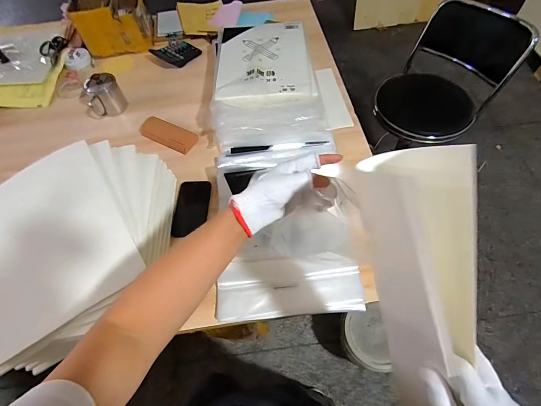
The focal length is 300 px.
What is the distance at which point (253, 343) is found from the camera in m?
1.325

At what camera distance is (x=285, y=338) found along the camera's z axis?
1348 mm

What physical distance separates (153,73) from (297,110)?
0.568m

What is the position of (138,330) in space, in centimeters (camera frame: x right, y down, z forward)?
(-14.9, 14.4, 34.3)

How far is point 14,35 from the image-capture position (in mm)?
1188

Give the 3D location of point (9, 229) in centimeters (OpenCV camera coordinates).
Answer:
(-49.6, 5.0, 57.8)

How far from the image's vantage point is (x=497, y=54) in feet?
3.400

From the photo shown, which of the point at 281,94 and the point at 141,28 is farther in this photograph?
the point at 141,28

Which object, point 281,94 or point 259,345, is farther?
point 259,345

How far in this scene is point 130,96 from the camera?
100.1cm

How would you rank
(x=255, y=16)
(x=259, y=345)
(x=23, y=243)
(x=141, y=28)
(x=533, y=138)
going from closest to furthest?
(x=23, y=243) → (x=141, y=28) → (x=255, y=16) → (x=259, y=345) → (x=533, y=138)

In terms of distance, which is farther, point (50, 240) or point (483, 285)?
point (483, 285)

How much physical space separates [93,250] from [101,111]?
1.804ft

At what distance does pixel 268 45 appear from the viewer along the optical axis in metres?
0.958

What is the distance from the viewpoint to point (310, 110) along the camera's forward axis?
2.547 ft

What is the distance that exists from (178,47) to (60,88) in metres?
0.417

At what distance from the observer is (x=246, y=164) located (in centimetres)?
74.6

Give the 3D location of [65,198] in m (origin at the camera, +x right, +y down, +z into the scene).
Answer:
(-0.408, -0.009, 0.606)

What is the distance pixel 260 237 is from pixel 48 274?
1.263 feet

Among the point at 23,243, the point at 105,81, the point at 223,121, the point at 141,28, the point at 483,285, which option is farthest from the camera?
the point at 483,285

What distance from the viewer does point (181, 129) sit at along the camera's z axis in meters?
0.868

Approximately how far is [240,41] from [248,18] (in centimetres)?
27.7

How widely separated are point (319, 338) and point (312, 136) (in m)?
0.983
